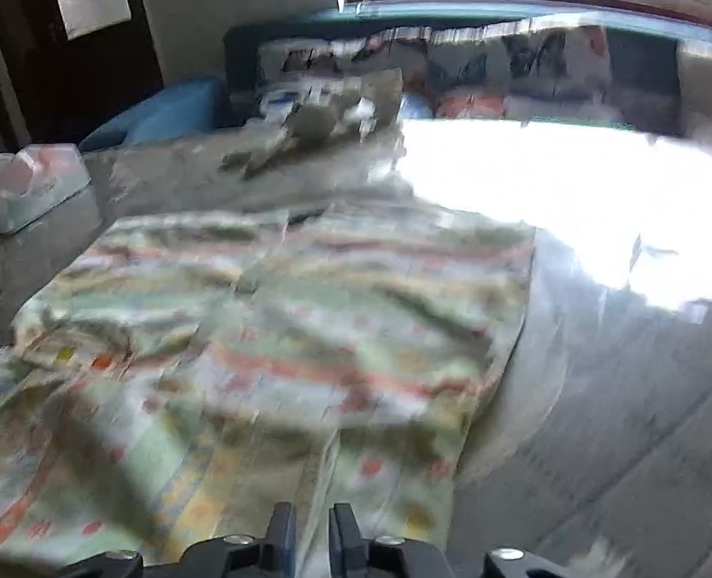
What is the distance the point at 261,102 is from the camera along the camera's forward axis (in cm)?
168.7

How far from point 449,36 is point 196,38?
98.5cm

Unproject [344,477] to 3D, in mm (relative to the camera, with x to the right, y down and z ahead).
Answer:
(-4, 74, 203)

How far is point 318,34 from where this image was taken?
1719 mm

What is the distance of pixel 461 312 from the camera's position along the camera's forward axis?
29.1 centimetres

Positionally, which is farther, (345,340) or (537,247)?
(537,247)

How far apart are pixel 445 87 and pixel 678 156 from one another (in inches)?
48.29

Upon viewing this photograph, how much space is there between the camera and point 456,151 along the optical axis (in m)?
0.506

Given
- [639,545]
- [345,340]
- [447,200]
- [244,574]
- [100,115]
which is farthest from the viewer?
[100,115]

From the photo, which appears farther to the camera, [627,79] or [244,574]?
[627,79]

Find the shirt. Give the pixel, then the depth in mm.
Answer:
(281,348), 284 mm

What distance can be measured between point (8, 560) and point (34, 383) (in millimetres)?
110

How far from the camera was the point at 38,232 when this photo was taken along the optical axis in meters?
0.488

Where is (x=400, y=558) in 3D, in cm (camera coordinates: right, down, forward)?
(0.9, 4.8, 8.8)

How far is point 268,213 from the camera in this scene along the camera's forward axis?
1.402 feet

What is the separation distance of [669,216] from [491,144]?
199 millimetres

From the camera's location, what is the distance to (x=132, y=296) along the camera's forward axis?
34.7cm

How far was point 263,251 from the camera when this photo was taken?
375mm
